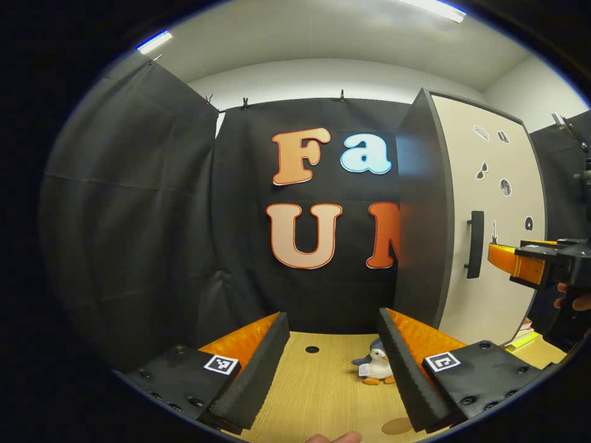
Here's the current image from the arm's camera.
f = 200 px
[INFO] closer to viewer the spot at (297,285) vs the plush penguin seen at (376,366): the plush penguin seen at (376,366)
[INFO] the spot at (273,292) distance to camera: 873 millimetres
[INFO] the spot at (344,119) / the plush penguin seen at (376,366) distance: 1177 millimetres
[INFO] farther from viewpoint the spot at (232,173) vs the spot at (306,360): the spot at (232,173)
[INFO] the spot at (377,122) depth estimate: 820 millimetres
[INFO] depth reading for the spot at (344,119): 857 millimetres
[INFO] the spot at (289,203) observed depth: 867 millimetres
